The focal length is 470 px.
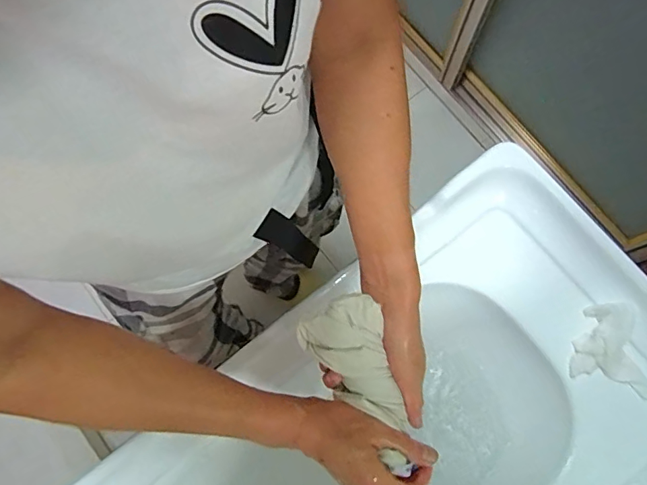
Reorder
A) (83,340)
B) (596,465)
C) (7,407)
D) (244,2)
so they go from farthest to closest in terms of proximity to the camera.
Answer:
(596,465), (83,340), (7,407), (244,2)

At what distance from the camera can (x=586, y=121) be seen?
1188 millimetres

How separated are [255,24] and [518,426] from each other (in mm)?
596

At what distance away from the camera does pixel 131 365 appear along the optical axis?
36.3 cm

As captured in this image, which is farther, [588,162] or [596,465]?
[588,162]

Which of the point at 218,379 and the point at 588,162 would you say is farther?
the point at 588,162

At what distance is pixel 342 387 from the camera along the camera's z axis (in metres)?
0.437

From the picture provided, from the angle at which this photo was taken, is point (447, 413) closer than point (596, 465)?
No

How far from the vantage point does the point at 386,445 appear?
0.395m

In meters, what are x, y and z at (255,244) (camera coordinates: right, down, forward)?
(-0.066, 0.002, 0.463)

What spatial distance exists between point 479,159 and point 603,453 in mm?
390

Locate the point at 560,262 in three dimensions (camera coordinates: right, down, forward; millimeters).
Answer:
(303, 25, 585)

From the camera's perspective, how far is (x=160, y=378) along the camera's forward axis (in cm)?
36.7

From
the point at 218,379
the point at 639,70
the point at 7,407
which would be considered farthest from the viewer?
the point at 639,70

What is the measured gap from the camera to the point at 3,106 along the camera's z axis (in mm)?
184

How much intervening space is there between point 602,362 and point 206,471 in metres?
0.536

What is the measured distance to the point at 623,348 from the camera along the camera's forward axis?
0.557 metres

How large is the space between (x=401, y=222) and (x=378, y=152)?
65mm

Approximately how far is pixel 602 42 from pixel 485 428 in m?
0.886

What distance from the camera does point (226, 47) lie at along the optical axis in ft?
0.713

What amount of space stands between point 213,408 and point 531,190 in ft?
1.488

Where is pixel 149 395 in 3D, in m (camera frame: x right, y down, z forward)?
(-0.130, 0.115, 0.355)

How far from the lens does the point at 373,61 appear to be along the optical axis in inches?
14.35
